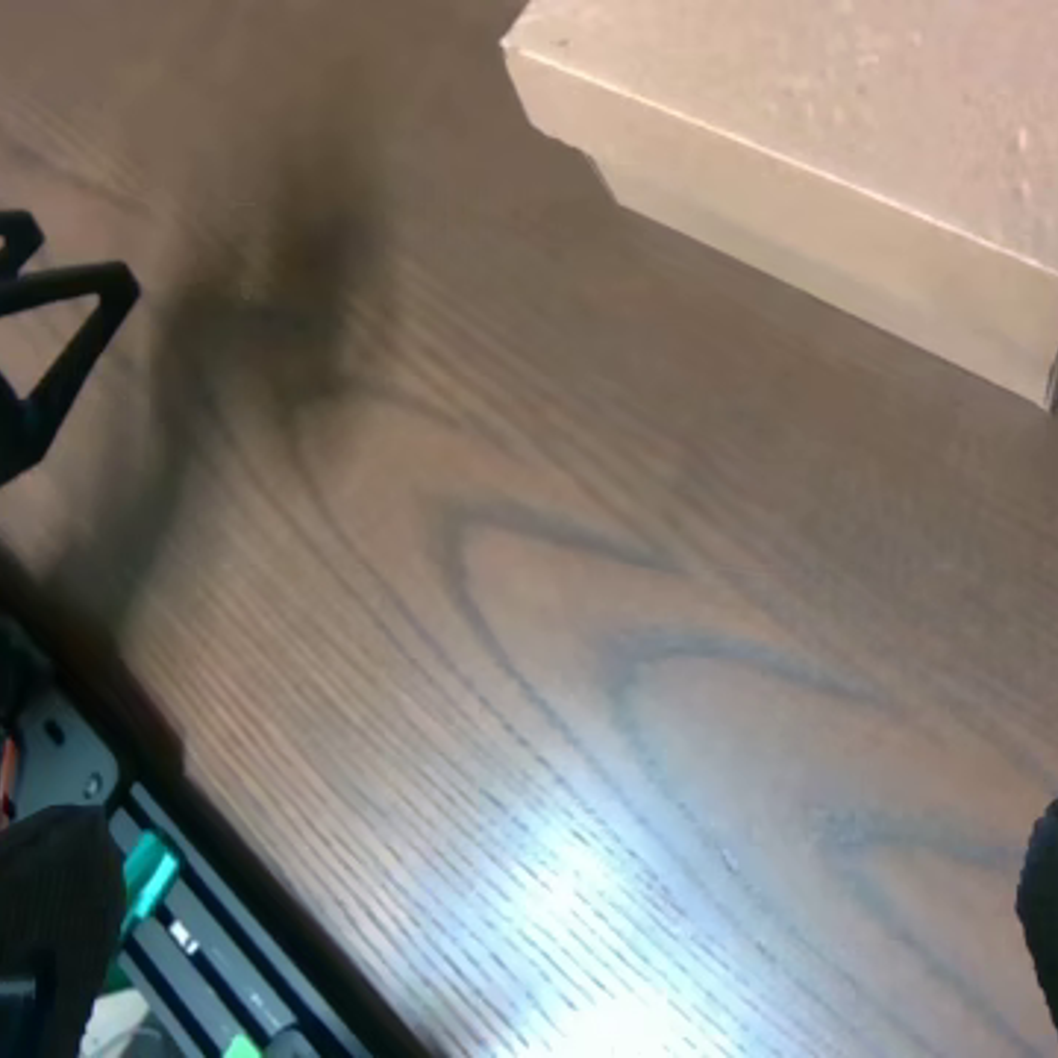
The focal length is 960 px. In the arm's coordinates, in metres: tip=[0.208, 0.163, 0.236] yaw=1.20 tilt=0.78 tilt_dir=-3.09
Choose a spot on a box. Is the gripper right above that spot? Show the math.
Box: at (941, 157)
Spot straight below the gripper: (852, 815)
Error right in the image ≈ 0.046 m
Error up in the image ≈ 0.164 m
Image right, in the arm's axes = (cos(yaw), sin(yaw)) = (cos(1.20), sin(1.20)) = (0.362, 0.932)
Image up, in the arm's axes = (-sin(yaw), cos(yaw)) = (-0.932, 0.362)
Move = error right × image right + error up × image up = 0.046 × (0.362, 0.932) + 0.164 × (-0.932, 0.362) = (-0.136, 0.102) m
Goal = tip + move = (0.208, 0.163) + (-0.136, 0.102) = (0.072, 0.265) m
Distance to move = √((-0.136)² + 0.102²) = 0.170 m
Lined up (within 0.02 m)? 0.170 ≥ 0.02, so no
